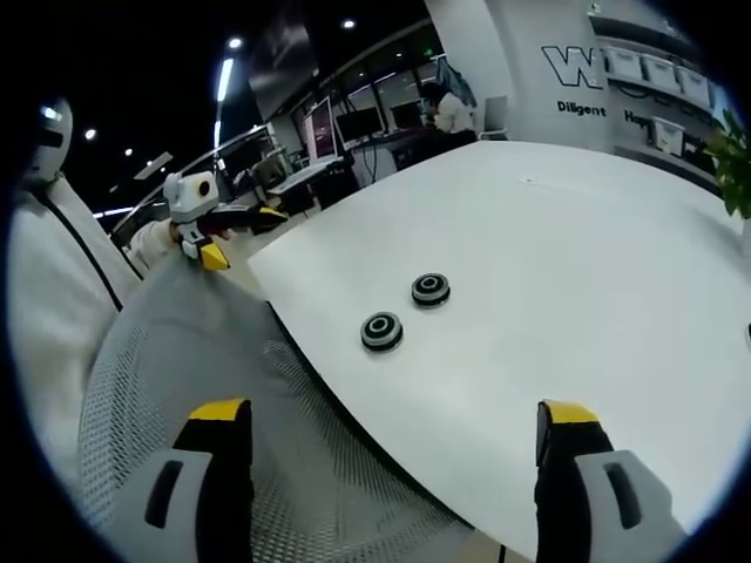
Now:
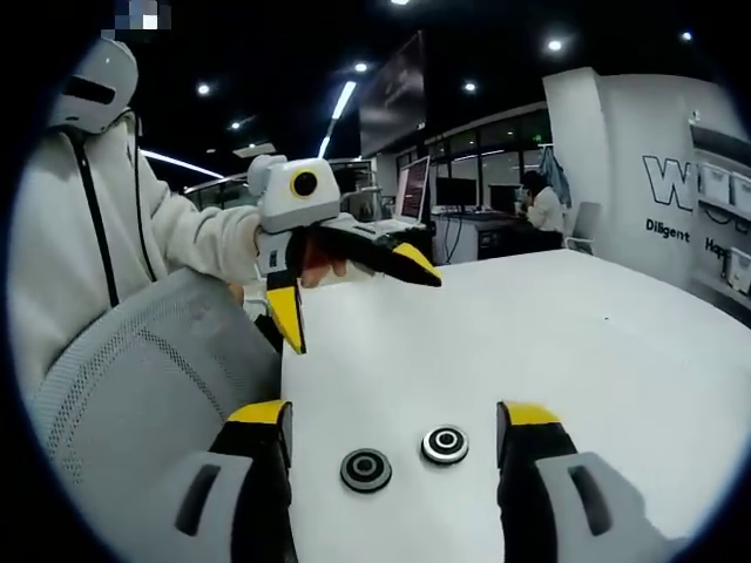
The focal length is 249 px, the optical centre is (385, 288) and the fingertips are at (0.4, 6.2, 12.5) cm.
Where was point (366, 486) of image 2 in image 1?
[384, 341]
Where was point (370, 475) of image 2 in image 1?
[385, 330]
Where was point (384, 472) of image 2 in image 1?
[395, 325]
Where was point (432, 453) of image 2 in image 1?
[420, 295]
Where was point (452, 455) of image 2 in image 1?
[437, 292]
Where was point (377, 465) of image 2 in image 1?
[388, 321]
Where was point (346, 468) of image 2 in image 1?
[365, 332]
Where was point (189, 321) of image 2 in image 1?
[187, 297]
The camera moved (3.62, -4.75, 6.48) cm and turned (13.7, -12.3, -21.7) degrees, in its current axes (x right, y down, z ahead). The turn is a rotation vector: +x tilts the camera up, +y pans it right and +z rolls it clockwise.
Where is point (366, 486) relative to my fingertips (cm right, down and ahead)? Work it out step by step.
Same point in image 1: (384, 341)
Lens distortion: too large to triangulate
Depth by eye ≈ 15.0 cm
Right of the camera ≈ -1.6 cm
Down from the camera ≈ 15.6 cm
From the fingertips = (right, down, depth) - fingertips = (-1.6, 15.6, 15.0) - (0.4, 6.2, 12.5) = (-2.0, 9.4, 2.5) cm
Between the fingers? no
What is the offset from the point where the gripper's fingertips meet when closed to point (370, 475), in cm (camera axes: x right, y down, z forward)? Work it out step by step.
Same point in image 1: (385, 330)
Lens distortion: too large to triangulate
Depth by eye ≈ 15.7 cm
Right of the camera ≈ -1.2 cm
Down from the camera ≈ 14.9 cm
From the fingertips = (right, down, depth) - fingertips = (-1.2, 14.9, 15.7) - (0.4, 6.2, 12.5) = (-1.6, 8.7, 3.2) cm
Between the fingers? no
